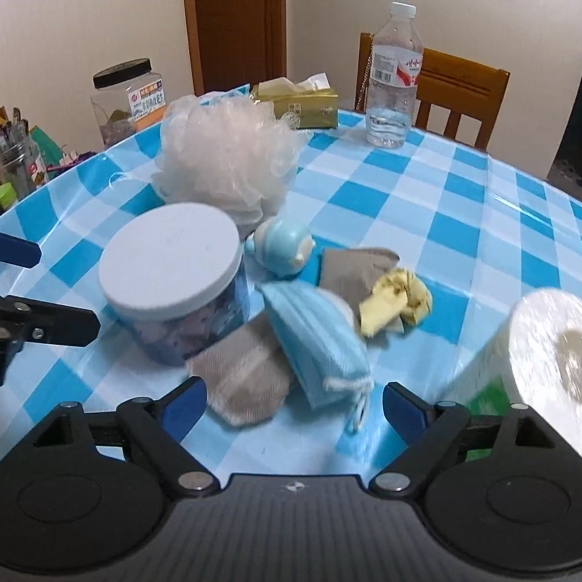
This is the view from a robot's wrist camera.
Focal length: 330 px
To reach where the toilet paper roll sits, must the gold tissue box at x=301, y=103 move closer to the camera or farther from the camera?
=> closer
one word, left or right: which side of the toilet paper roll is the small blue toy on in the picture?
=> left
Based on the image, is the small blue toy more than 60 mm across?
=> no
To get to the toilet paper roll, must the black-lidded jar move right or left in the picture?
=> right
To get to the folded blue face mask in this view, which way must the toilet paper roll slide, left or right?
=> left
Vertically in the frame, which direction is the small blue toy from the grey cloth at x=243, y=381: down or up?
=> up
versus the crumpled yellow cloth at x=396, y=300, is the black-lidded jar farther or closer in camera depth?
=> farther
